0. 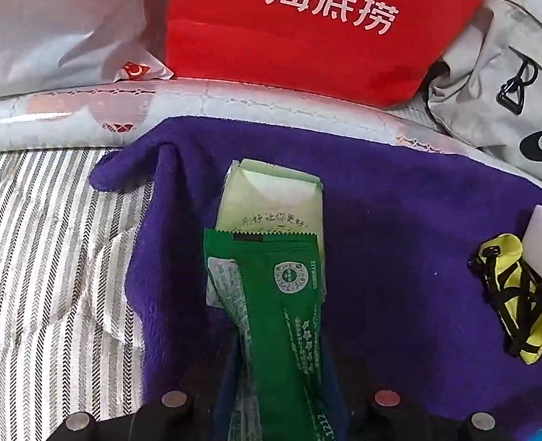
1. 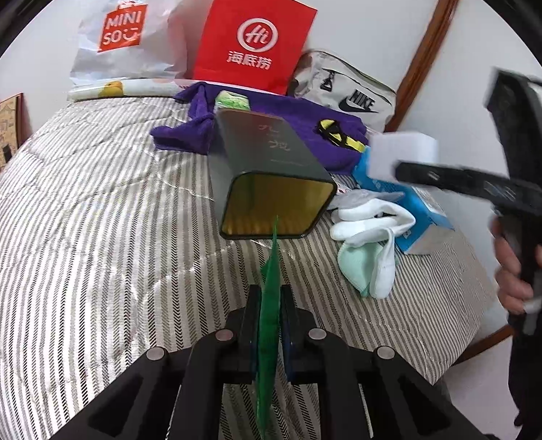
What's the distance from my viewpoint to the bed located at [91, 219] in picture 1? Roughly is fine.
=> About 0.13 meters
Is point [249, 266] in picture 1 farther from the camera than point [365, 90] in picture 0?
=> No
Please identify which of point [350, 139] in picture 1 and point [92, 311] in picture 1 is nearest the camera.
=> Point [92, 311] in picture 1
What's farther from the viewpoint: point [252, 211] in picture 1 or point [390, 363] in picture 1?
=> Point [252, 211] in picture 1
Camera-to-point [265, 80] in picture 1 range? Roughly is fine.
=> About 0.44 meters
